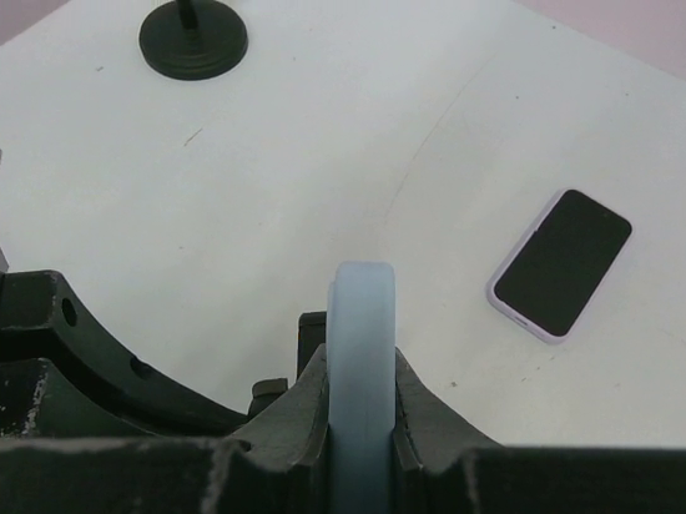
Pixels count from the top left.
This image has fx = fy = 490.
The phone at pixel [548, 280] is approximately 3.0 inches in width.
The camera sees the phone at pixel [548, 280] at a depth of 16.2 inches.
